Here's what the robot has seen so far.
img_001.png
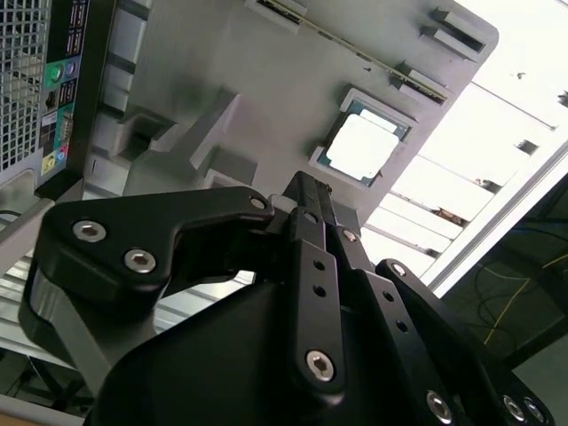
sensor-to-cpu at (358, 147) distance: 260 mm
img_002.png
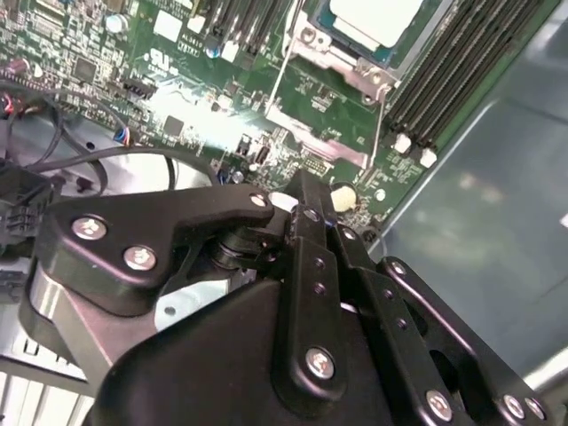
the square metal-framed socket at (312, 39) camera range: 197 mm
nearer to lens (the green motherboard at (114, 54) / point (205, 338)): Point (205, 338)
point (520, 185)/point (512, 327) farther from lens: Point (520, 185)
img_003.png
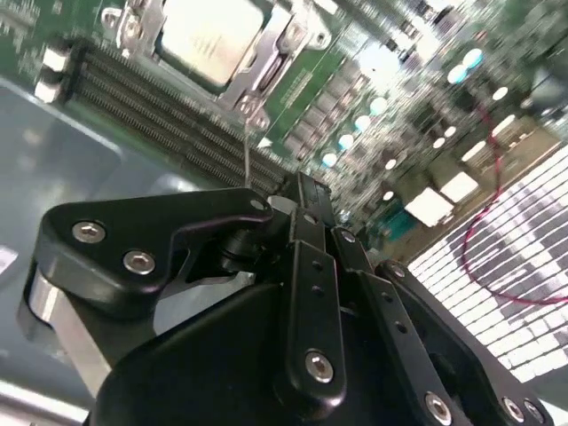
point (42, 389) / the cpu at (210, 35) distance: 165 mm
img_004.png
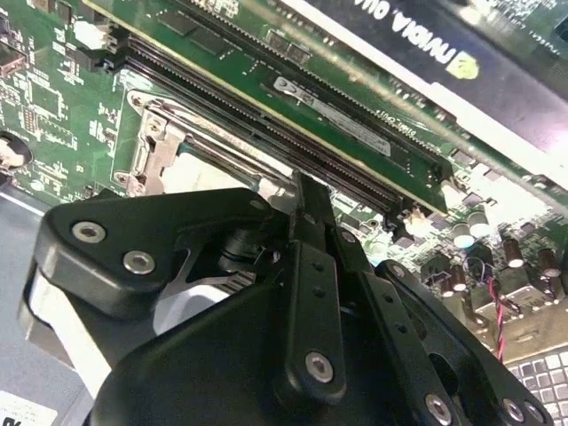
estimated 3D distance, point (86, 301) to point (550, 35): 144 mm
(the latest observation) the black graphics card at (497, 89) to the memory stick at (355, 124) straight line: 73 mm
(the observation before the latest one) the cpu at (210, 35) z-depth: 177 mm
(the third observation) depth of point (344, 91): 188 mm
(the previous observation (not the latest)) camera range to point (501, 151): 192 mm
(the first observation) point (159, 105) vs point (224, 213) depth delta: 162 mm
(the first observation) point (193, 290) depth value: 379 mm
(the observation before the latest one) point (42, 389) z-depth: 110 mm
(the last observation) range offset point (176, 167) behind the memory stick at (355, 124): 46 mm
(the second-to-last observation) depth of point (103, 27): 186 mm
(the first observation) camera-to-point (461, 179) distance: 292 mm
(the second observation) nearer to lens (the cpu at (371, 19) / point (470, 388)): Point (470, 388)
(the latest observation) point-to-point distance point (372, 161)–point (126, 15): 90 mm
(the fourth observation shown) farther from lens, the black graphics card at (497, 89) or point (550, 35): Point (550, 35)
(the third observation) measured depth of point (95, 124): 216 mm
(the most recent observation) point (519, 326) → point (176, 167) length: 186 mm
